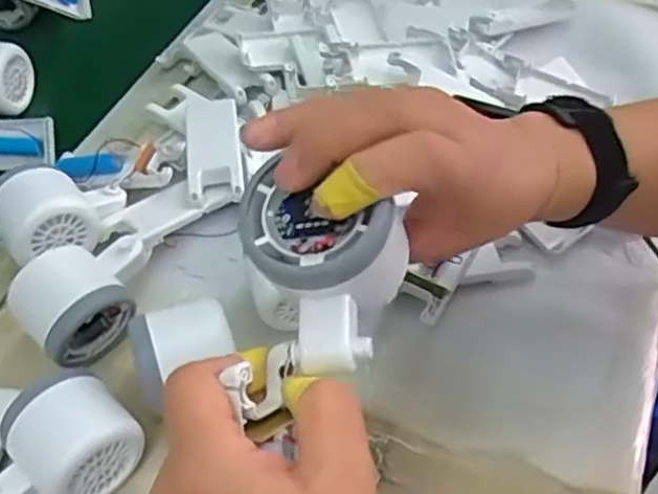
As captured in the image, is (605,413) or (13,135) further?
(13,135)

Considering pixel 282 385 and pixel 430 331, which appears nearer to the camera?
pixel 282 385

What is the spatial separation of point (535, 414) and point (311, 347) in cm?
21.3

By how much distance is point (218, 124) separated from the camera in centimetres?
52.3

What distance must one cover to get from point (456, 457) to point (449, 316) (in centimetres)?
8.9

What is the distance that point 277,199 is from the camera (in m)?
0.264

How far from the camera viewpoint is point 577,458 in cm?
39.9

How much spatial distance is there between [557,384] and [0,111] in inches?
18.18

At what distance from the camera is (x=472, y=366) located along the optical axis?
1.410ft

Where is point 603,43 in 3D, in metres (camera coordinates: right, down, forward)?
(0.238, -0.177, 0.605)

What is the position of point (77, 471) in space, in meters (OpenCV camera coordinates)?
(-0.128, 0.114, 0.351)

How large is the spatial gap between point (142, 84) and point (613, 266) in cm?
39.8

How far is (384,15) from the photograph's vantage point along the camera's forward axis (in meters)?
0.592

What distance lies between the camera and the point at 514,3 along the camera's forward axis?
25.66 inches

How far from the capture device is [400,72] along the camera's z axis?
528 mm

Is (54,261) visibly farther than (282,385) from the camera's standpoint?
Yes

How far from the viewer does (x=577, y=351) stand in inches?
17.31

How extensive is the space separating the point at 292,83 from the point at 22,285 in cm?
24.6

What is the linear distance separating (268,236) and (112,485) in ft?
0.656

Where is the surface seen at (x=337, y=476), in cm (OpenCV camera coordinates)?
(0.3, 7.3, 21.9)

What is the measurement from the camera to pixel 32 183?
442mm

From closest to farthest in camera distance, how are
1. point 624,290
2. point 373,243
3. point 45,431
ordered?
point 373,243, point 45,431, point 624,290

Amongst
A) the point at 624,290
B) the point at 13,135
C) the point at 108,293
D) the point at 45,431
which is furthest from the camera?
the point at 13,135
